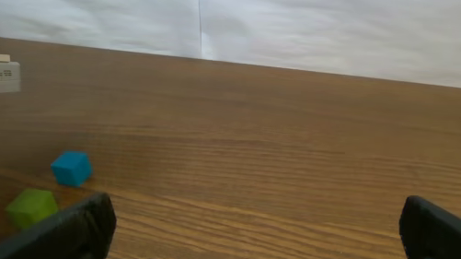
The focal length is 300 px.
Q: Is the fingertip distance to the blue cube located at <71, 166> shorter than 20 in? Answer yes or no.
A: Yes
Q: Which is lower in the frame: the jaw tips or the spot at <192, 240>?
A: In the frame, the spot at <192, 240> appears lower than the jaw tips.
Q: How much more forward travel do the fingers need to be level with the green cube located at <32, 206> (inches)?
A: The green cube located at <32, 206> is 4.9 in ahead.
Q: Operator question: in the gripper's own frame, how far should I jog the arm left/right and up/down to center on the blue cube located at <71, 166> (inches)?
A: The in-plane displacement from the gripper axis to the blue cube located at <71, 166> amounts to 7.9 in left and 4.9 in down.
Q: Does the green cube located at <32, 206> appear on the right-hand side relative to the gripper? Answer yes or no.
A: No
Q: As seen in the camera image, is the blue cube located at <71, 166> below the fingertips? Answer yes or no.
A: No.
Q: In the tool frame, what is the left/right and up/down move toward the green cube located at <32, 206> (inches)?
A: The alignment correction needed for the green cube located at <32, 206> in the gripper's frame is 8.1 in left and 4.9 in down.
